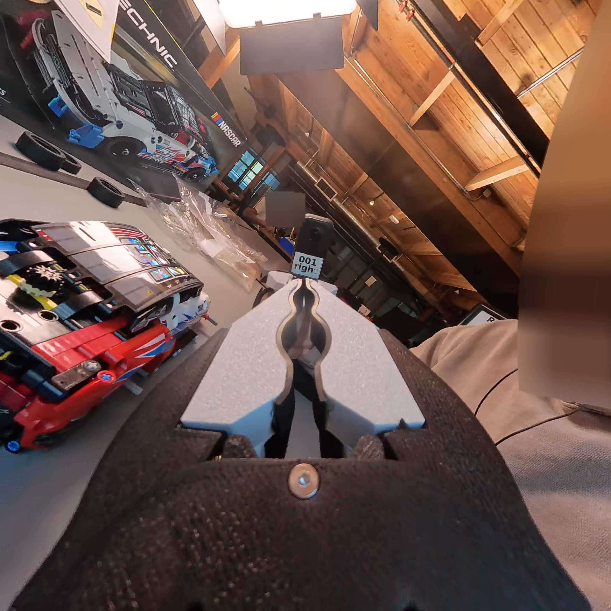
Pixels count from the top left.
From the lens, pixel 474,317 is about 837 mm away.
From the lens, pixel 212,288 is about 446 mm away.
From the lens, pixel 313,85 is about 3596 mm away.
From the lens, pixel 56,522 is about 108 mm away.
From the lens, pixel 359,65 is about 3370 mm away.
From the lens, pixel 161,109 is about 481 mm away.
